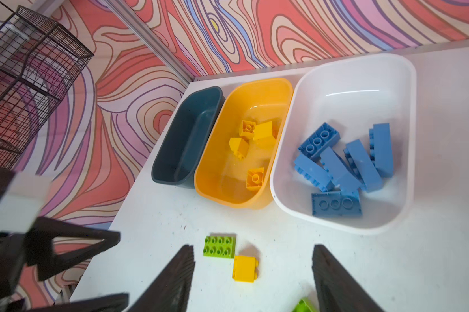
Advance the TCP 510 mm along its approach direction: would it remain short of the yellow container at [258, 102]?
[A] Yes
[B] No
[B]
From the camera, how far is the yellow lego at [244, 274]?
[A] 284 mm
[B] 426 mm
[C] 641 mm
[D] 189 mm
[A]
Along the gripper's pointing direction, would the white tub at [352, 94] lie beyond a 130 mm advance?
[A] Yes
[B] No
[A]
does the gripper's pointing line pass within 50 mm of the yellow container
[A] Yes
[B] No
[A]
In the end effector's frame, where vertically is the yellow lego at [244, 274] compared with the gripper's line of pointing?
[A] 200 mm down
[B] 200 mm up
[A]
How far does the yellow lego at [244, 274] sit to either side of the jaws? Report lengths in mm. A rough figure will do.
5 mm left
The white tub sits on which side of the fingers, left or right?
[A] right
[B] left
[A]
